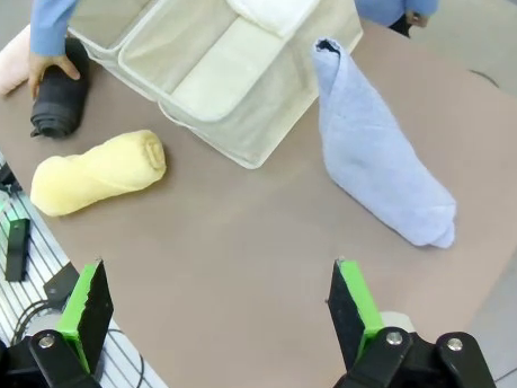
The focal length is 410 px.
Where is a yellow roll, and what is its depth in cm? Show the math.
Location: (97, 172)
Edge pixels: (89, 149), (105, 198)
Size in the image = √((105 − 89)² + (198 − 149)²) = 52 px
Actual size ≈ 8.0 cm
Distance from the camera = focal length × actual size / size in the image = 410 × 8.0 / 52 = 63.1 cm
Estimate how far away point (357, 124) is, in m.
0.39
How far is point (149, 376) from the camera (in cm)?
65.2
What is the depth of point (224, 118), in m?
0.45
